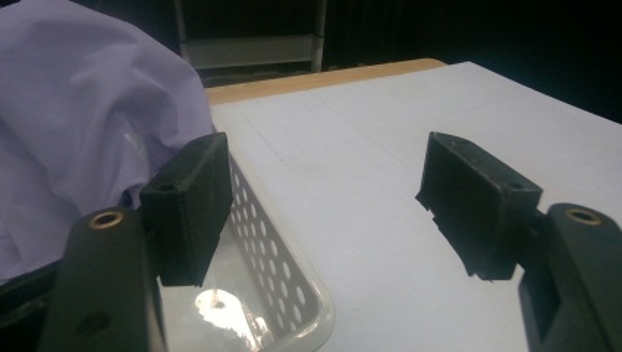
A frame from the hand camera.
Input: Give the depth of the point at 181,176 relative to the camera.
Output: Depth: 7.7 centimeters.
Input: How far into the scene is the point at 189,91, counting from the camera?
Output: Its depth is about 23.3 centimeters.
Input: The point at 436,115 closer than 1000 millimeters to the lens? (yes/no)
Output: Yes
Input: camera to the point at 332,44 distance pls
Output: I'd say 184.3 centimeters.
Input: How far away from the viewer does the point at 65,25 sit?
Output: The point at 65,25 sits about 18.6 centimeters away.
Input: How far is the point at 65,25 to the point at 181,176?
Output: ~18.0 centimeters
